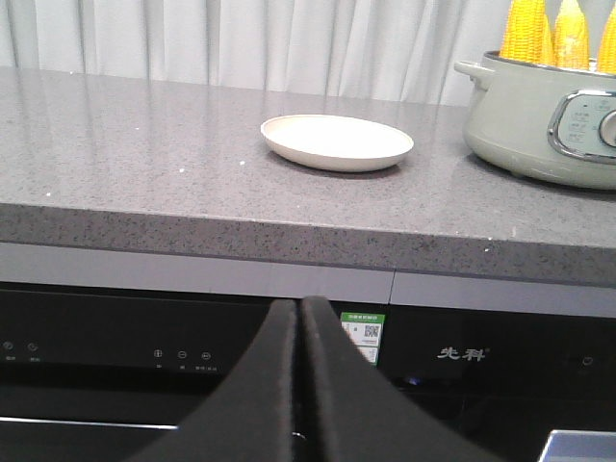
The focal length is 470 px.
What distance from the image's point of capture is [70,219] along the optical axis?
0.43 m

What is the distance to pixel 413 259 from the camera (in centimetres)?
44.7

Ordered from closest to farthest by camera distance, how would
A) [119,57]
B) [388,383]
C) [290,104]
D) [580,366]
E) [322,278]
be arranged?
[388,383]
[322,278]
[580,366]
[290,104]
[119,57]

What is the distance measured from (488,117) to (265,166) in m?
0.28

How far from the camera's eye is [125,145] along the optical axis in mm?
597

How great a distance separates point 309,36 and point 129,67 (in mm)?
382

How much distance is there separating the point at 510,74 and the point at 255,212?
0.35m

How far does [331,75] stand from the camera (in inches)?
40.07

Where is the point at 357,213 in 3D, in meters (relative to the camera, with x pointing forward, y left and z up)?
(0.464, -0.060, -0.001)

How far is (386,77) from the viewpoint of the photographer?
101.9 centimetres

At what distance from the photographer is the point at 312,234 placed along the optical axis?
0.44 metres

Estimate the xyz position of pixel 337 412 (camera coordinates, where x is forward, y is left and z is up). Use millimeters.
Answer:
(70, -6, -29)

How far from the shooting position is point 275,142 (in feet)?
1.86

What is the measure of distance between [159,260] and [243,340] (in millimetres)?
123

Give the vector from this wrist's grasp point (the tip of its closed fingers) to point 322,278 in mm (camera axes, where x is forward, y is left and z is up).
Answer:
(345, -26, -36)

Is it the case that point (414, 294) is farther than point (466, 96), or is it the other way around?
point (466, 96)

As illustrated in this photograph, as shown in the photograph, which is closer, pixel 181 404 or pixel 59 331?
pixel 59 331

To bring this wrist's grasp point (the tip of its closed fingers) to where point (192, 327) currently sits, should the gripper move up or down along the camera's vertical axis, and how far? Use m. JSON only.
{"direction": "down", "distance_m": 0.089}

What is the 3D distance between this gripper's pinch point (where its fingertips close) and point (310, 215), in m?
0.33

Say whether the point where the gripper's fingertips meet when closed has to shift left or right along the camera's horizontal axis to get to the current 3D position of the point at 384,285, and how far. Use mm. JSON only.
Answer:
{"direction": "right", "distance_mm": 87}

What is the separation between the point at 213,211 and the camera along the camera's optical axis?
0.44 metres

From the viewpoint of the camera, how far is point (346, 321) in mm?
489

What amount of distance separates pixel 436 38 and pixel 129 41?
2.067ft

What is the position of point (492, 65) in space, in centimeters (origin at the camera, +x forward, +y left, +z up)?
(58.9, -24.2, 18.0)

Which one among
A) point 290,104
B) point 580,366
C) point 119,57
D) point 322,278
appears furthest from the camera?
point 119,57

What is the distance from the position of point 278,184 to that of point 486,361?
0.960 ft

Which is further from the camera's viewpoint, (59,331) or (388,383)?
(59,331)
